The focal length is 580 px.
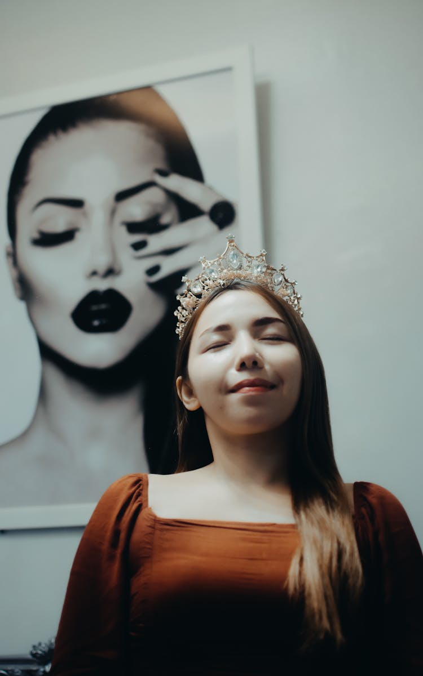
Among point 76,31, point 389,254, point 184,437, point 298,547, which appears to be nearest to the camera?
point 298,547

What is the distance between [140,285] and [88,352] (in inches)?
9.0

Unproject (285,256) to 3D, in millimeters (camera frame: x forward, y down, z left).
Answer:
(1512, -212, -192)

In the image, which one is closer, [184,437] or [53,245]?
[184,437]

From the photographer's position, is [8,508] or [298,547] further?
[8,508]

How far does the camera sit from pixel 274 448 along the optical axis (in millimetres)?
1025

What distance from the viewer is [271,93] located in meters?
1.63

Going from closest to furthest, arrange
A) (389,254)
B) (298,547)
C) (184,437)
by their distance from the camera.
(298,547) → (184,437) → (389,254)

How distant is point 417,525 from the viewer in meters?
1.32

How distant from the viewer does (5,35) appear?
1.88 meters

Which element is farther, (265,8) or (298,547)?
(265,8)

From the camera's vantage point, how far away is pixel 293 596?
85cm

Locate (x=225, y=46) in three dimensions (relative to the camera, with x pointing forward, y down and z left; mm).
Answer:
(1695, -847, -40)

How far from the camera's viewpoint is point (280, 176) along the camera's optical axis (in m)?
1.57

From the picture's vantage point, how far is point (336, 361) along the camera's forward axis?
1438 millimetres

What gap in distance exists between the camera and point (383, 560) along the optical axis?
93 centimetres

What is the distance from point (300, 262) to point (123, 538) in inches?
33.2

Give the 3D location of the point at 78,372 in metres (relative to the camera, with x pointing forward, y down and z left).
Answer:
(1.58, 0.09, 0.36)

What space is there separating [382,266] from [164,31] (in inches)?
38.5

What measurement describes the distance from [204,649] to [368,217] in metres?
1.08

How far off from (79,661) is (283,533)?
14.3 inches

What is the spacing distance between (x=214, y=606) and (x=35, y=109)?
4.85ft

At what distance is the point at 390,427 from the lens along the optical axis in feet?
4.52
